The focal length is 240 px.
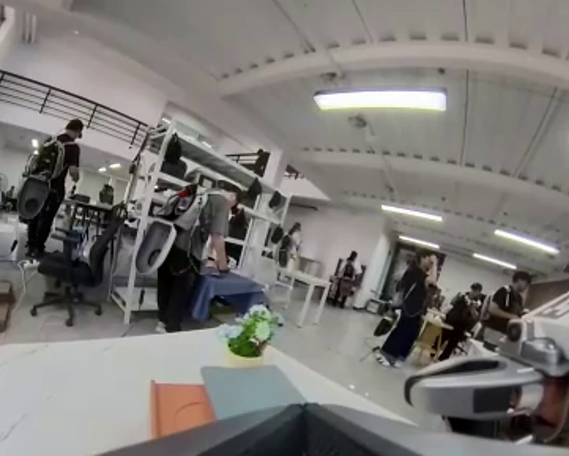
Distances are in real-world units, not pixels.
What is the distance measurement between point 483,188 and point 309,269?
369.9 cm

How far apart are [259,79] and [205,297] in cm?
232.3

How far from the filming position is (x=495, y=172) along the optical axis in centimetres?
262.2

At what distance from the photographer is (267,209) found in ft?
11.798

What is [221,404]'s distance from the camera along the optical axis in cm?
26.3

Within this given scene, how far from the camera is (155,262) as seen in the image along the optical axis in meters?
1.790

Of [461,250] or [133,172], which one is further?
[461,250]

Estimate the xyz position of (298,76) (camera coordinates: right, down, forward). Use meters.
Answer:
(0.127, -1.525, 2.313)

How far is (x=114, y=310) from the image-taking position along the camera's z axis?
6.741 feet

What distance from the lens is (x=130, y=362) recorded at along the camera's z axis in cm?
40.7

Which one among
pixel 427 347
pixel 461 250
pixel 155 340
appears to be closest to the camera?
pixel 155 340

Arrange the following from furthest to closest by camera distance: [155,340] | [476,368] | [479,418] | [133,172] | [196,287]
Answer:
[133,172], [196,287], [155,340], [476,368], [479,418]

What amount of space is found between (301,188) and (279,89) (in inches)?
109.65

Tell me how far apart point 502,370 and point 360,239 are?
525.1cm

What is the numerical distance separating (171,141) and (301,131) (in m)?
2.223

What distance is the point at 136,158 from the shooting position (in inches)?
94.77

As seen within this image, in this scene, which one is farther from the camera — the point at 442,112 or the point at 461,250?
the point at 461,250

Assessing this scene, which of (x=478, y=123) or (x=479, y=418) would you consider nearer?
(x=479, y=418)

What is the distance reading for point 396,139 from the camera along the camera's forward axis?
3.072 meters

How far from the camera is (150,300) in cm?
226.0

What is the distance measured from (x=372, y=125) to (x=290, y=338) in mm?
2931

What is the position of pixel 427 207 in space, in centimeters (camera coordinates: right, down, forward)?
(305.0, -55.7, 474.8)

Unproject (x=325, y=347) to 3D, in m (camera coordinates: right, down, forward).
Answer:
(0.528, 1.517, 2.742)
